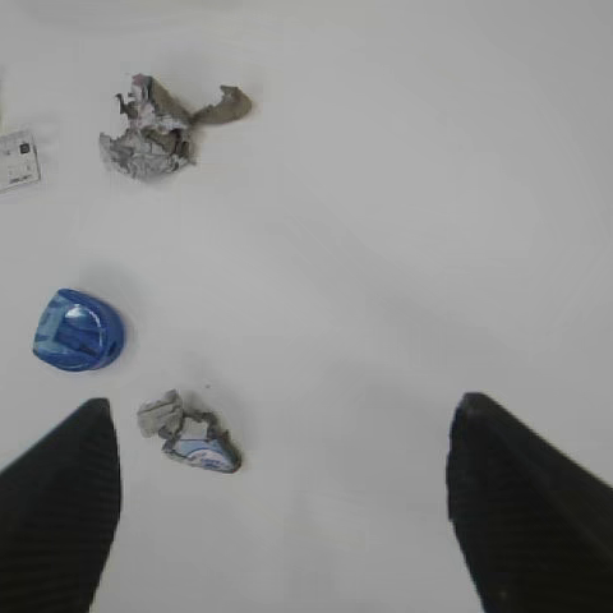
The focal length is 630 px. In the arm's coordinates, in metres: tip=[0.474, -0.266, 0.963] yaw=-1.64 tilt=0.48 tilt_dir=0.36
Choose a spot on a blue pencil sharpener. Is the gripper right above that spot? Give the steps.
Blue pencil sharpener: at (81, 332)
Where the gripper would land: (352, 340)
Gap right in the image ≈ -0.131 m
Gap up in the image ≈ 0.004 m
Image right, in the arm's axes = (cos(yaw), sin(yaw)) = (cos(-1.64), sin(-1.64)) = (-0.069, -0.998)
Image up, in the arm's axes = (-sin(yaw), cos(yaw)) = (0.998, -0.069)
Move = gap right · image right + gap up · image up = -0.131 · (-0.069, -0.998) + 0.004 · (0.998, -0.069) = (0.013, 0.130) m
New position = tip + move = (0.474, -0.266) + (0.013, 0.130) = (0.487, -0.136) m
Distance to move = √(0.013² + 0.130²) = 0.131 m
Lined up (within 0.02 m)? 0.131 ≥ 0.02, so no
